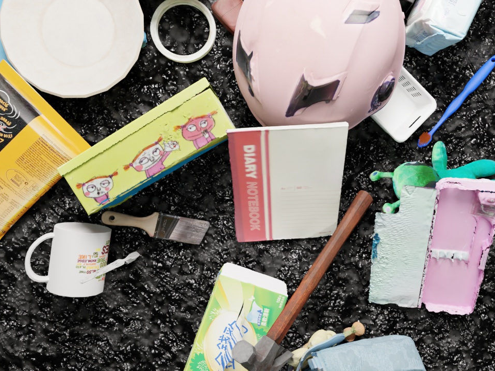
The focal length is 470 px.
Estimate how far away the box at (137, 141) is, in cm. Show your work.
Edges: (75, 194), (221, 104)
Actual size parallel to the image plane ≈ 23.4 cm
Apparent size = √((221 − 75)² + (194 − 104)²) = 172 px
Depth = focal length × actual size / apparent size = 470 × 23.4 / 172 = 63.9 cm
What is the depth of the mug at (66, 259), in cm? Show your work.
Edges: (25, 259), (107, 259)
Actual size parallel to the image plane ≈ 11.5 cm
Apparent size = 107 − 25 = 82 px
Depth = focal length × actual size / apparent size = 470 × 11.5 / 82 = 65.9 cm
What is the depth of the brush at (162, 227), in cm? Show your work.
Edges: (101, 215), (205, 233)
Actual size parallel to the image plane ≈ 15.1 cm
Apparent size = √((205 − 101)² + (233 − 215)²) = 106 px
Depth = focal length × actual size / apparent size = 470 × 15.1 / 106 = 67.0 cm
